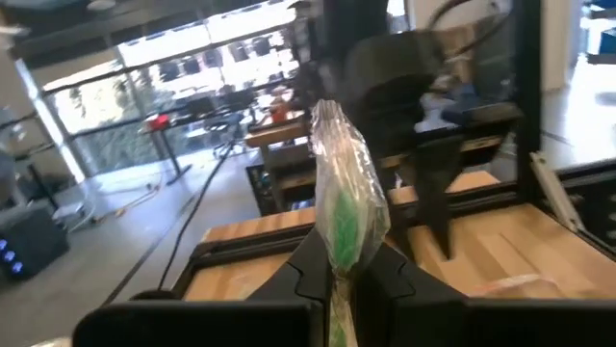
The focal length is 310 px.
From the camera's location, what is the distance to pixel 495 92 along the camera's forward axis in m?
2.450

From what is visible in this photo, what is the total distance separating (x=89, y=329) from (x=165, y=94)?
4800 mm

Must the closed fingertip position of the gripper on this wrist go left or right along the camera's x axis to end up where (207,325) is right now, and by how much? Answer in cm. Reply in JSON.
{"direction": "left", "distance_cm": 2.2}

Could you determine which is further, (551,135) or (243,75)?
(243,75)

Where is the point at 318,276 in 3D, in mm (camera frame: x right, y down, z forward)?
(2, 21, 67)

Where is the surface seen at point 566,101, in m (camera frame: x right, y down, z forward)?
(2.883, -0.839, 3.463)

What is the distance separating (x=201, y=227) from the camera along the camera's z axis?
9.389 ft

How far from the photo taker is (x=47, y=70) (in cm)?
414.7

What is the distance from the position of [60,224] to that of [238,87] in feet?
8.686

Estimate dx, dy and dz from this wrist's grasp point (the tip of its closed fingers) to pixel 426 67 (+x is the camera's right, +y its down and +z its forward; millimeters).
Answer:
(59, -83, 74)

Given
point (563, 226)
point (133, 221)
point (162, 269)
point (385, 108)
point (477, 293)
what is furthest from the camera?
point (133, 221)

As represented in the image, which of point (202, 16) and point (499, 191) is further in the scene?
point (202, 16)

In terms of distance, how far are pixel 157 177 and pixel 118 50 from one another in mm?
1762

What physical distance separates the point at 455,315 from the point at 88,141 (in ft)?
17.975

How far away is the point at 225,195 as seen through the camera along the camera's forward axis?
347.4 cm

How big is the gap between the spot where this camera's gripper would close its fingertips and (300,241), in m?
0.585

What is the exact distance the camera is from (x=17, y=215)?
292.7 centimetres

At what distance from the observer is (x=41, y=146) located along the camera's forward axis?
374.1 cm

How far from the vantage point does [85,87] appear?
4.217m

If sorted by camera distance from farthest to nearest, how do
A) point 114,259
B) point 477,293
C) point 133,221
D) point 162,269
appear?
point 133,221, point 114,259, point 162,269, point 477,293

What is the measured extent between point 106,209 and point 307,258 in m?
4.579

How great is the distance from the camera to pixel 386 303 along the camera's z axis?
2.40 inches

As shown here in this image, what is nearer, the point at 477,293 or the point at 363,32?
the point at 363,32

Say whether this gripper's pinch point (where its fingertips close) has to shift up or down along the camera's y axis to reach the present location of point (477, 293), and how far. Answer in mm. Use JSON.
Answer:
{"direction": "down", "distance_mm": 154}

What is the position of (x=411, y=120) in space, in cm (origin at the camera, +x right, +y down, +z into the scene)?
(7.2, -4.0, 22.0)

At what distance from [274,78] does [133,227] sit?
247.6cm

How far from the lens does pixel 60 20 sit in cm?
397.4
